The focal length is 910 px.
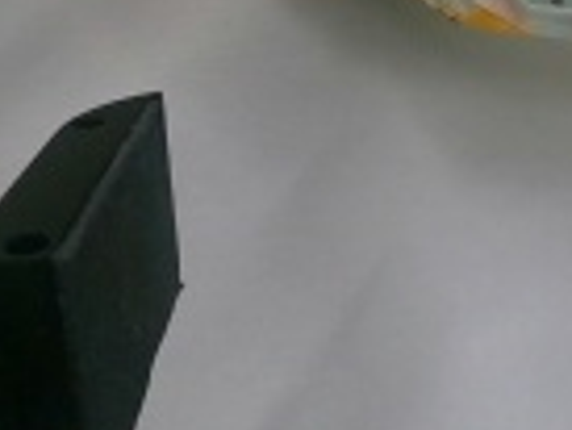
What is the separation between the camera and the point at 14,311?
3.07 inches

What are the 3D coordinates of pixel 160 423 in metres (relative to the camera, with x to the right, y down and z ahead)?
(-0.021, 0.036, 0.161)

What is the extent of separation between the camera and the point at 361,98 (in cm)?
20.3

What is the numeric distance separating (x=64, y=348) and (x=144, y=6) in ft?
0.48

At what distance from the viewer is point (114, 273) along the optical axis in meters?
0.09

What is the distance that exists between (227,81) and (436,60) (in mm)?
50

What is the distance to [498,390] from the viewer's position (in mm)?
169

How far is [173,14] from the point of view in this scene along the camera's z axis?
8.29 inches

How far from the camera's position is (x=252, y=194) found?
18.7 centimetres

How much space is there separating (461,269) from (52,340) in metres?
0.12

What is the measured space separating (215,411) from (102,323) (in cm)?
8.1

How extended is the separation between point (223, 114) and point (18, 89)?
0.142ft

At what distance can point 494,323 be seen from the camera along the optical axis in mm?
176

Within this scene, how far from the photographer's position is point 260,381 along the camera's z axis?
6.54 inches

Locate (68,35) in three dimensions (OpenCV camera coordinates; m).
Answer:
(-0.048, -0.040, 0.205)

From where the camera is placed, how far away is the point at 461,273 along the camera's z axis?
0.18 metres

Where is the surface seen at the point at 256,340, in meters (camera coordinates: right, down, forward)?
(-0.005, 0.023, 0.170)
